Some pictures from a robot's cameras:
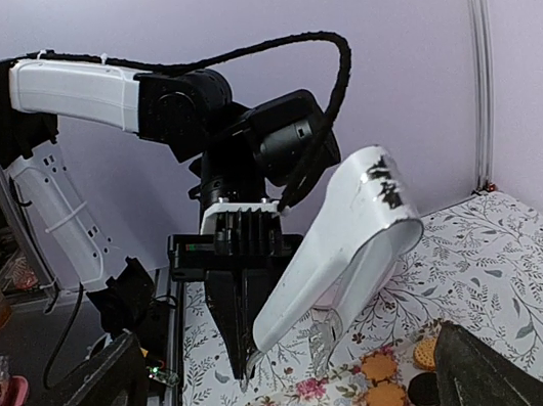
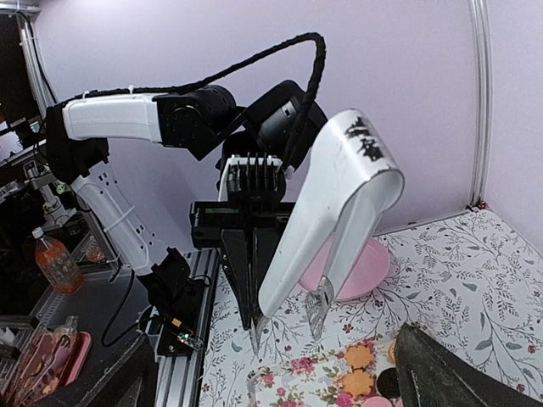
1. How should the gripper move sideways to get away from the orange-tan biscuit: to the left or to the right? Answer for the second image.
left
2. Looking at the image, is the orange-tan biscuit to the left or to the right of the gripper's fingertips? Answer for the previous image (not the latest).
right
